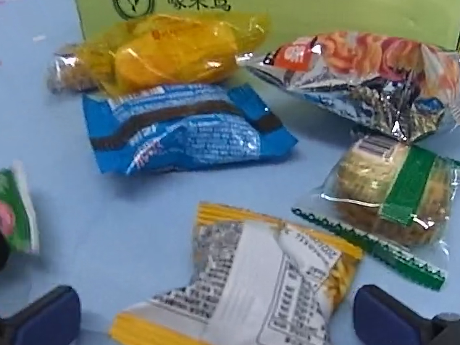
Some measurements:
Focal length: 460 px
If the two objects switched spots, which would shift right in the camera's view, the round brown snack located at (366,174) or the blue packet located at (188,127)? the blue packet
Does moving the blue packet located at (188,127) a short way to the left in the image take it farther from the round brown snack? yes
